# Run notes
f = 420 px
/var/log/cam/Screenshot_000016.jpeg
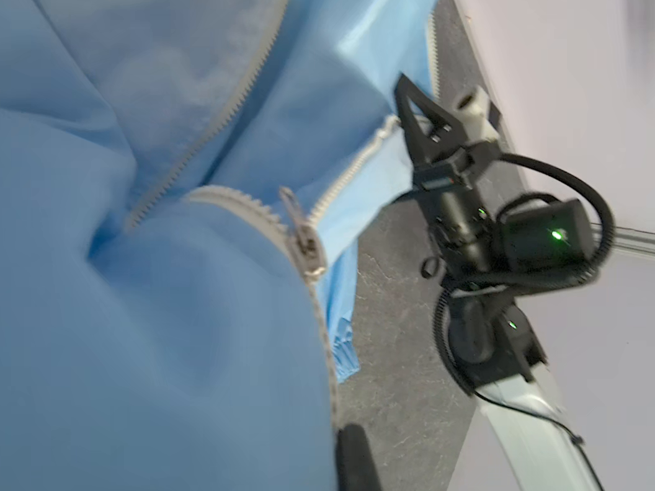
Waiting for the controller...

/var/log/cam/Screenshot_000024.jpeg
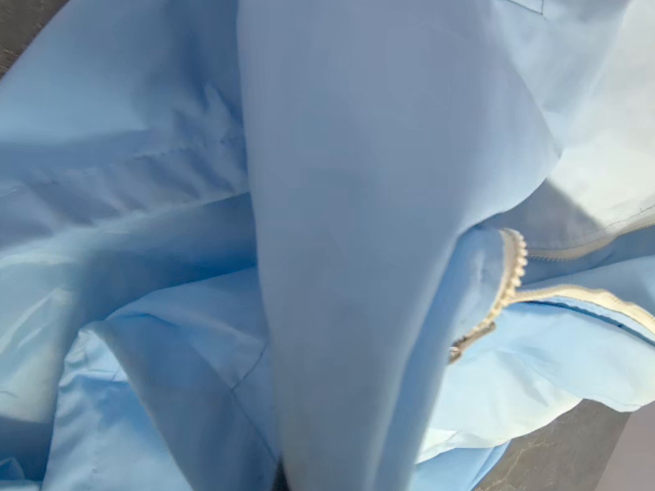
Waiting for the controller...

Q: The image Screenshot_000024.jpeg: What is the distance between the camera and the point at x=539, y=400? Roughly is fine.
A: The distance between the lens and the point at x=539, y=400 is 272 mm.
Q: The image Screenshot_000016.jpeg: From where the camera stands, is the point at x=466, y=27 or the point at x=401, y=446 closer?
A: Between the point at x=466, y=27 and the point at x=401, y=446, the one more in the foreground is the point at x=466, y=27.
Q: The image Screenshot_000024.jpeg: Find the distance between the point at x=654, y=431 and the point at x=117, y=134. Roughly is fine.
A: The point at x=117, y=134 lies at a distance from the point at x=654, y=431 of about 829 mm.
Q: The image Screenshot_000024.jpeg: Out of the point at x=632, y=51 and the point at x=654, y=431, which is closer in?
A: Between the point at x=632, y=51 and the point at x=654, y=431, the one closer to the camera is the point at x=632, y=51.
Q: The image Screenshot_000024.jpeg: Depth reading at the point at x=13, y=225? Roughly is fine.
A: The range from the camera to the point at x=13, y=225 is 144 mm.
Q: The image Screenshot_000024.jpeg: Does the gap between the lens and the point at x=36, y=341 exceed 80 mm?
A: yes
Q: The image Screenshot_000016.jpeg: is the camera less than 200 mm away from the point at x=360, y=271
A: no
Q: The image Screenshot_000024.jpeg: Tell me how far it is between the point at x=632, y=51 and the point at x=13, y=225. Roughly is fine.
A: The distance of the point at x=632, y=51 from the point at x=13, y=225 is about 328 mm.
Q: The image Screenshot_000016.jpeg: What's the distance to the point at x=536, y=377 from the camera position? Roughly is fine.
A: From the lens, the point at x=536, y=377 is about 349 mm away.
